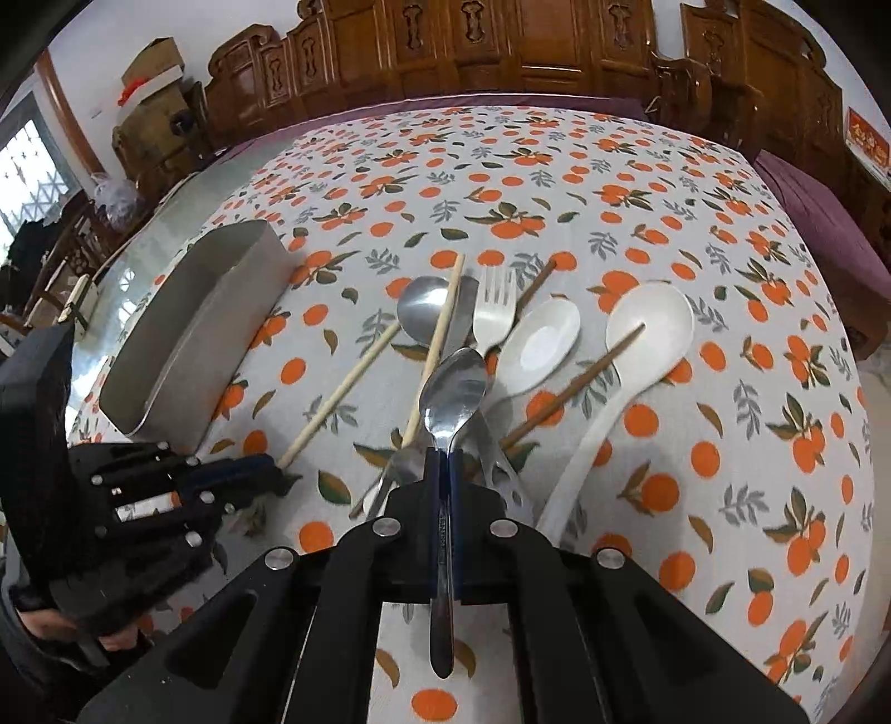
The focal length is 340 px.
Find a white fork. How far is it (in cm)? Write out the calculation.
Pixel: (493, 311)
Opposite edges: (475, 308), (515, 315)
Size in the image = sqrt((515 - 475)^2 + (315 - 308)^2) = 41 px
Actual size ≈ 2.5 cm
Distance = focal length * actual size / size in the image = 340 * 2.5 / 41 = 20.7 cm
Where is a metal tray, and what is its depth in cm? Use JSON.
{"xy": [195, 333], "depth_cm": 18.8}
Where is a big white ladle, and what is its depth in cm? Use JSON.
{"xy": [649, 323], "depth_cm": 17.5}
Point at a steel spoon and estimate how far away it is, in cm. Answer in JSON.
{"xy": [454, 390], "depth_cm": 13.7}
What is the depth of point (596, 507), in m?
0.14
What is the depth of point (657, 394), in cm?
16.6
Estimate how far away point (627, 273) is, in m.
0.21
